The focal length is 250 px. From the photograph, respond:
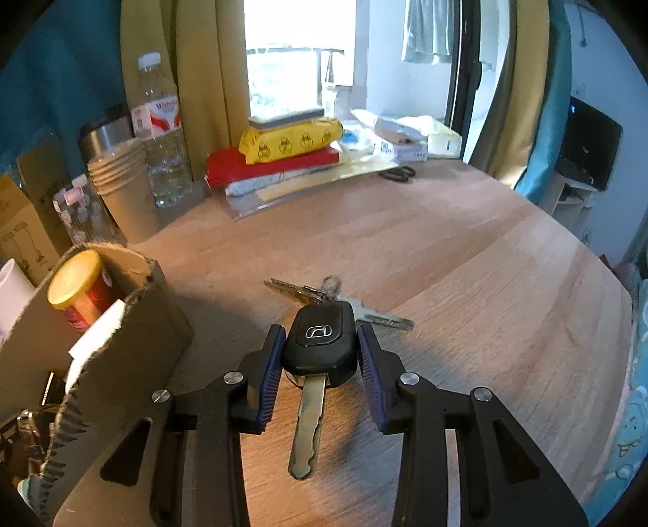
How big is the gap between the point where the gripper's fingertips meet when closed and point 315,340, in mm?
20

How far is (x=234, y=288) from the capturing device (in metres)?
0.195

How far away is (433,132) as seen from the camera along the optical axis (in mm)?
370

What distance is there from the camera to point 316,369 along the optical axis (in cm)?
9.8

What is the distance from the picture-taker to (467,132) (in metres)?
0.754

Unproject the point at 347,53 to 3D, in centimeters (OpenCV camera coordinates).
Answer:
(22.8, -175.8, 152.2)

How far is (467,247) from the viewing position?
0.222m

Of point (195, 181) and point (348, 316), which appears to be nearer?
point (348, 316)

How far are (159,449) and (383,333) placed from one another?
14.7 centimetres

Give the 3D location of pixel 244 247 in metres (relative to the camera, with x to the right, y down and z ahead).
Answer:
(-0.072, -0.017, 0.232)

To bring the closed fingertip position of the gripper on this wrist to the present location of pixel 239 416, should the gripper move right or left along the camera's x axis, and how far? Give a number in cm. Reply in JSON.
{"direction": "left", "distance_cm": 2.6}

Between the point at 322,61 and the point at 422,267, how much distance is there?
2.203 meters

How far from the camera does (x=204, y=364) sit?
14.6 centimetres

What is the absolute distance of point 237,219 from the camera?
266 millimetres

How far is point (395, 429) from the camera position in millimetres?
64

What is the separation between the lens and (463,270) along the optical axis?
20.0 cm

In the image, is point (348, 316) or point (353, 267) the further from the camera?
point (353, 267)

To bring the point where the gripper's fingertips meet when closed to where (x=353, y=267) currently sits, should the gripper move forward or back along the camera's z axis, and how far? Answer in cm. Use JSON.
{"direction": "forward", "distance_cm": 7.9}

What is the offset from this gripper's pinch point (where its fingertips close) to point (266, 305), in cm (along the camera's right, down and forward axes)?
(-4.1, -0.7, 5.3)

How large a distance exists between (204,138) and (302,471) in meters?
0.407

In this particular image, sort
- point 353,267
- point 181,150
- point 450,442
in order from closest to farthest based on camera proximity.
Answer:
point 450,442 → point 353,267 → point 181,150

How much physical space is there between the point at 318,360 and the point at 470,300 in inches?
5.72

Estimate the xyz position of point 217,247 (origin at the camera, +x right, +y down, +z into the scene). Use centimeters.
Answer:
(-10.2, -1.7, 23.3)

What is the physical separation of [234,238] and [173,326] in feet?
0.410

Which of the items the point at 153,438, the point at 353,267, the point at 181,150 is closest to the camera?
the point at 153,438

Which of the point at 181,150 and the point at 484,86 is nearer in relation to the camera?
the point at 181,150

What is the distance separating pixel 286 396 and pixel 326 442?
36 mm
